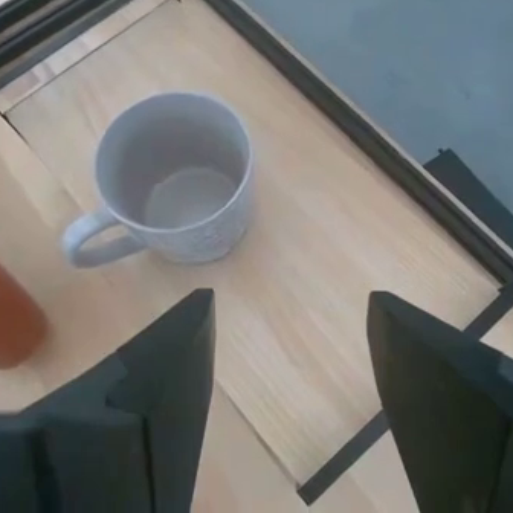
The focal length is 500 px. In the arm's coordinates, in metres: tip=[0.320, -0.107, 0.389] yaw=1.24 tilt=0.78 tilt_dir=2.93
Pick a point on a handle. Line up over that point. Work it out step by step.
Handle: pixel (87, 258)
Spot straight below the gripper: (307, 413)
Gap right in the image ~ -0.136 m
Gap up in the image ~ 0.089 m
Image right, in the arm's axes = (cos(yaw), sin(yaw)) = (cos(1.24), sin(1.24)) = (0.325, 0.946)
Image up, in the arm's axes = (-sin(yaw), cos(yaw)) = (-0.946, 0.325)
Move = gap right * image right + gap up * image up = -0.136 * (0.325, 0.946) + 0.089 * (-0.946, 0.325) = (-0.128, -0.100) m
Target = tip + move = (0.320, -0.107) + (-0.128, -0.100) = (0.192, -0.207) m
Distance to move = sqrt((-0.128)**2 + (-0.100)**2) = 0.162 m
Already lined up (within 0.02 m)? 0.162 >= 0.02, so no
